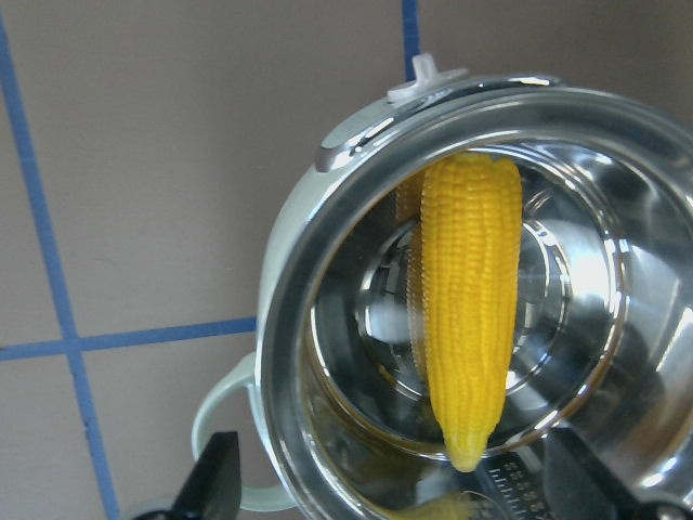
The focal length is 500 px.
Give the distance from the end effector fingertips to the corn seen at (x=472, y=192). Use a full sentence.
Measured from the fingertips, the corn seen at (x=472, y=192) is 12.6 centimetres away.
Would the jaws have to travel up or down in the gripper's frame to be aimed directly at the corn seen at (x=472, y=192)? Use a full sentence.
To aim directly at the corn seen at (x=472, y=192), the end effector must shift, in its own frame, up.
